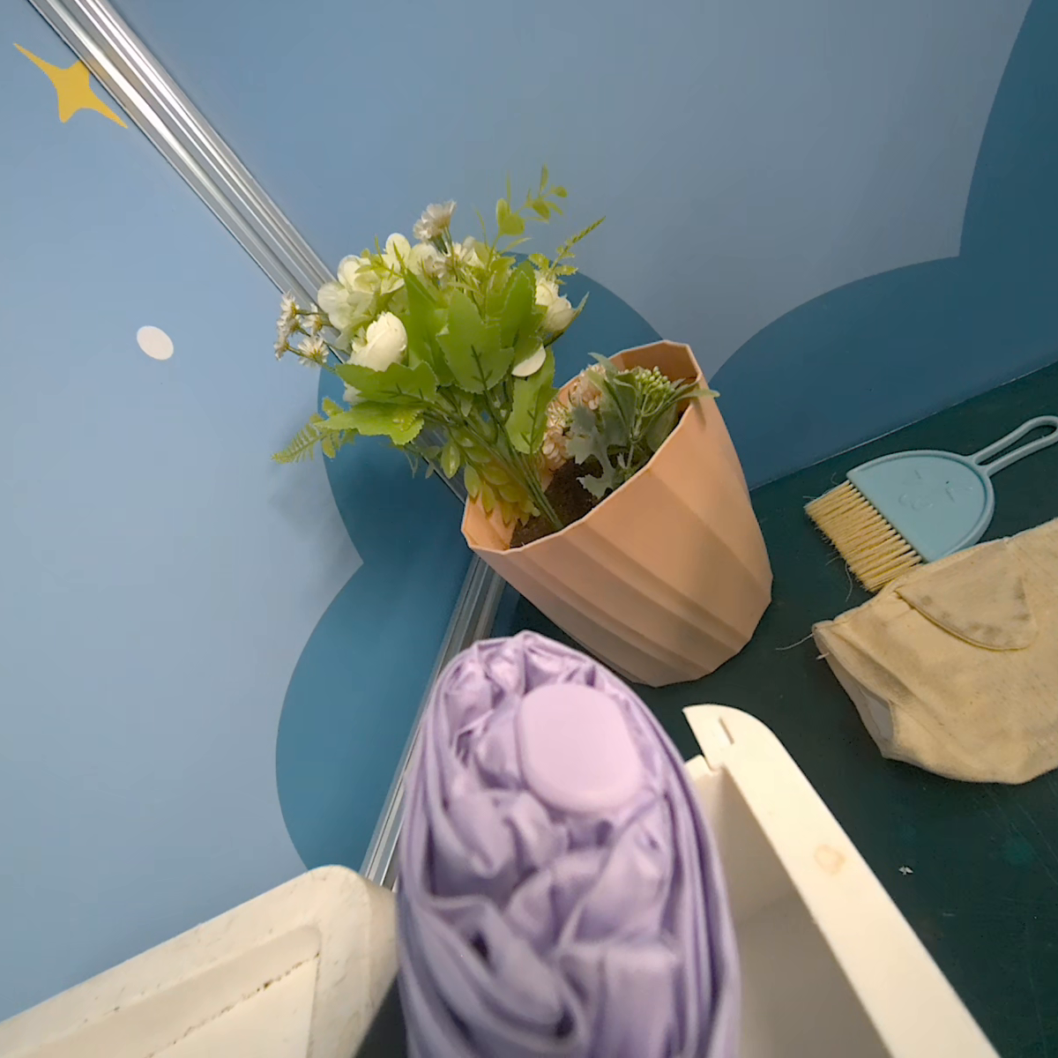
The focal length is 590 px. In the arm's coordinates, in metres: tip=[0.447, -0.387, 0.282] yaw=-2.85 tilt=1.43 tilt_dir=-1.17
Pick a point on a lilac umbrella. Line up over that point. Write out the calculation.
Lilac umbrella: pixel (563, 923)
Going straight down, the gripper lands at: (539, 910)
Offset right in the image ≈ 0.015 m
Offset up in the image ≈ -0.011 m
Image right, in the arm's axes = (cos(yaw), sin(yaw)) = (cos(-2.85), sin(-2.85)) = (-0.958, -0.287)
Image up, in the arm's axes = (-sin(yaw), cos(yaw)) = (0.287, -0.958)
Move = offset right · image right + offset up · image up = 0.015 · (-0.958, -0.287) + (-0.011) · (0.287, -0.958) = (-0.018, 0.006) m
Target = tip + move = (0.447, -0.387) + (-0.018, 0.006) = (0.429, -0.381) m
Length of the move = √((-0.018)² + 0.006²) = 0.019 m
Lined up already (within 0.02 m)? 0.019 < 0.02, so yes
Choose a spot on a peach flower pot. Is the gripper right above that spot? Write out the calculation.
Peach flower pot: pixel (651, 578)
Going straight down, the gripper lands at: (539, 910)
Offset right in the image ≈ -0.020 m, ignoring height (the point only appears right of the landing spot because of the viewpoint)
Offset up in the image ≈ 0.246 m
Image right, in the arm's axes = (cos(yaw), sin(yaw)) = (cos(-2.85), sin(-2.85)) = (-0.958, -0.287)
Image up, in the arm's axes = (-sin(yaw), cos(yaw)) = (0.287, -0.958)
Move = offset right · image right + offset up · image up = -0.020 · (-0.958, -0.287) + 0.246 · (0.287, -0.958) = (0.090, -0.230) m
Target = tip + move = (0.447, -0.387) + (0.090, -0.230) = (0.537, -0.617) m
Length of the move = √(0.090² + (-0.230)²) = 0.247 m
Lined up (within 0.02 m)? 0.247 ≥ 0.02, so no
